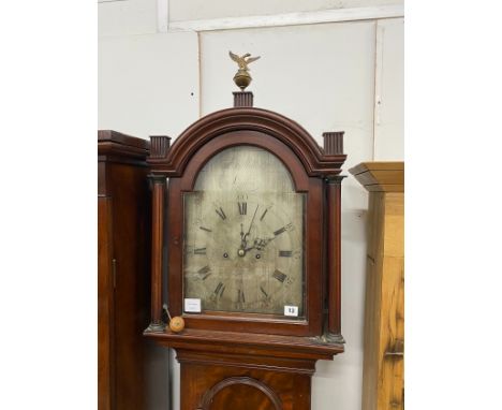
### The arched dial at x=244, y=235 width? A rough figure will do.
It measures about 29 centimeters.

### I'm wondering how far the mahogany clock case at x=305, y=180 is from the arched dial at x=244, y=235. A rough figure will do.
They're about 21 centimeters apart.

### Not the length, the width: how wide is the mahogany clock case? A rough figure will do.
It's about 48 centimeters across.

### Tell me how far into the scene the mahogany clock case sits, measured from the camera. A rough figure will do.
It's 112 centimeters away.

